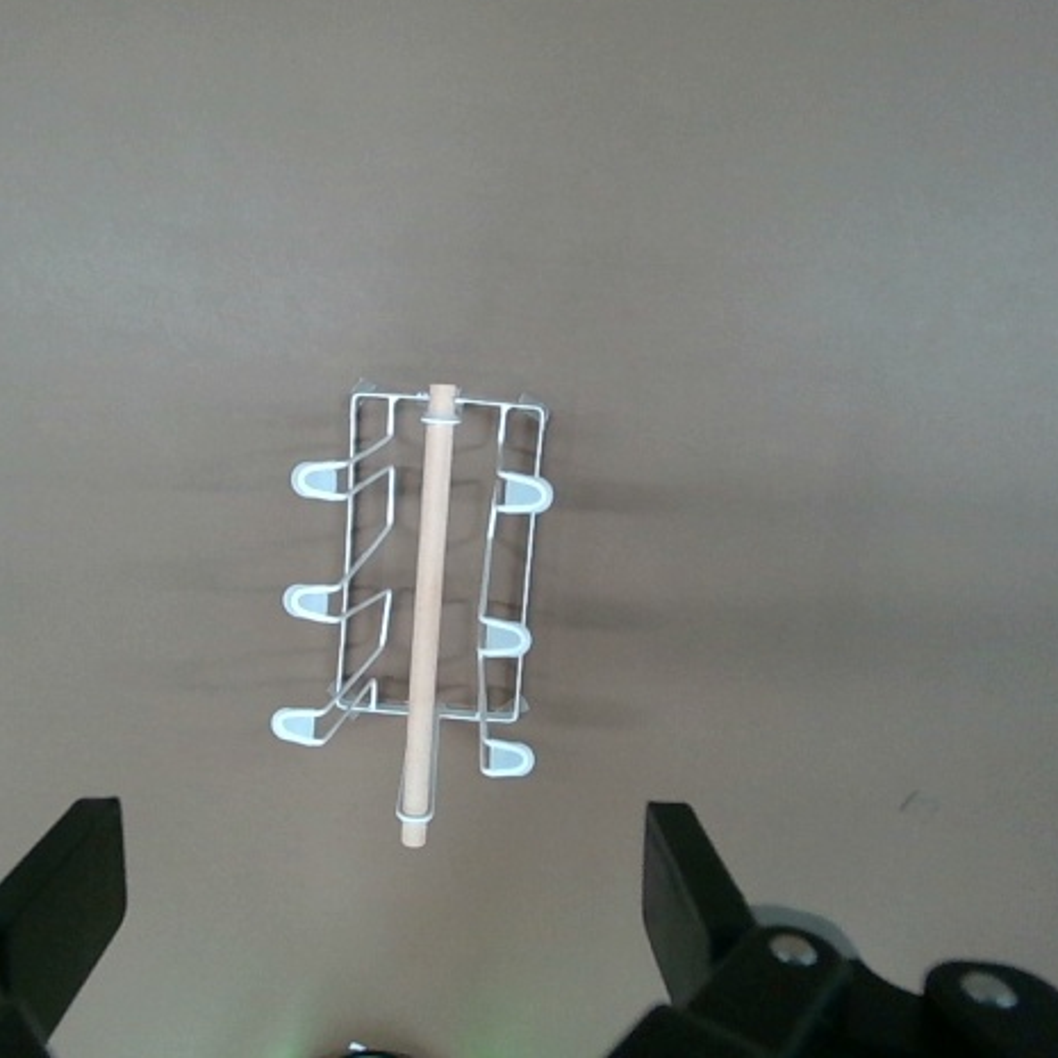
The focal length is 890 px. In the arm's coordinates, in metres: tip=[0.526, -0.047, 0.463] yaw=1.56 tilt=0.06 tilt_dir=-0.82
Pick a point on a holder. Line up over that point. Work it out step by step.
Holder: at (422, 606)
Spot straight below the gripper: (445, 567)
Gap right in the image ≈ -0.013 m
Gap up in the image ≈ -0.019 m
Image right, in the arm's axes = (cos(yaw), sin(yaw)) = (cos(1.56), sin(1.56)) = (0.011, 1.000)
Image up, in the arm's axes = (-sin(yaw), cos(yaw)) = (-1.000, 0.011)
Move = gap right * image right + gap up * image up = -0.013 * (0.011, 1.000) + (-0.019) * (-1.000, 0.011) = (0.019, -0.013) m
New position = tip + move = (0.526, -0.047) + (0.019, -0.013) = (0.545, -0.060) m
Distance to move = sqrt(0.019^2 + (-0.013)^2) = 0.023 m
Already lined up (within 0.02 m)? 0.023 >= 0.02, so no
